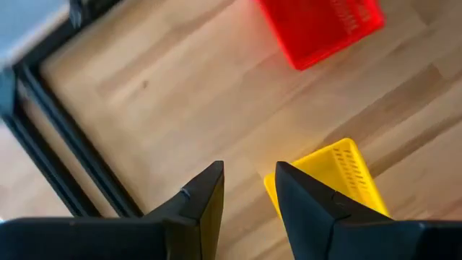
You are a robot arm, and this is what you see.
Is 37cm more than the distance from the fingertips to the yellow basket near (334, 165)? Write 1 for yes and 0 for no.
1
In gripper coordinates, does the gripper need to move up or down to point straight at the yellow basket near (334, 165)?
down
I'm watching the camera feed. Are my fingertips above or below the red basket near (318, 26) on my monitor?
below
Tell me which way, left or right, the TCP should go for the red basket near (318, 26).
right
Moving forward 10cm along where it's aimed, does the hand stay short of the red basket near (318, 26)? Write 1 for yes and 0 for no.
1
